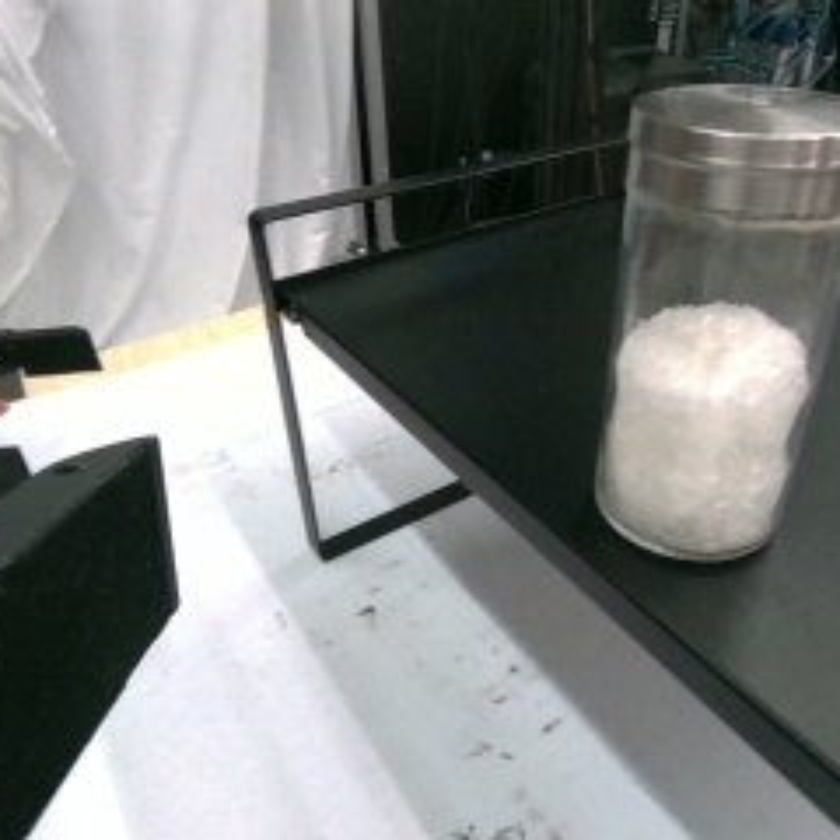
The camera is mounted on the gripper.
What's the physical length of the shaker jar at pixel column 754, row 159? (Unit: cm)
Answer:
10.4 cm.
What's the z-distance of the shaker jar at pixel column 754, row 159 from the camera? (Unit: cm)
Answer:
The shaker jar at pixel column 754, row 159 sits about 13.2 cm away.
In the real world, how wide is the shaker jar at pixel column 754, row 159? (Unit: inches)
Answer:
Looks like 1.7 in.
